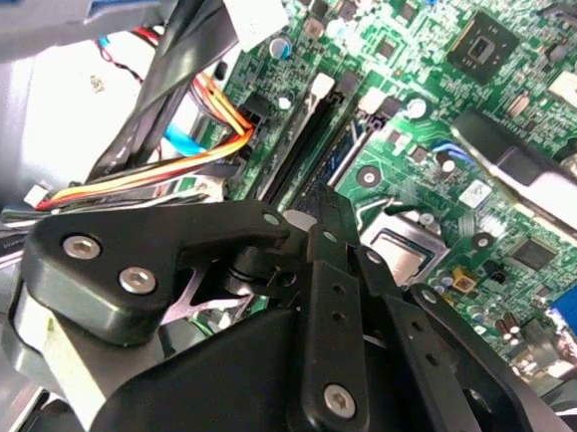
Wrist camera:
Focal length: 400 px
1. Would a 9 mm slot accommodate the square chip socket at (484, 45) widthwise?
nope
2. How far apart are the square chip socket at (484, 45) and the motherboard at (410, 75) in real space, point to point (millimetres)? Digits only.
31
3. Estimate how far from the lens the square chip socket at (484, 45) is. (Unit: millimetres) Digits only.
160
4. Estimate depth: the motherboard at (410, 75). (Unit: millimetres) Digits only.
169
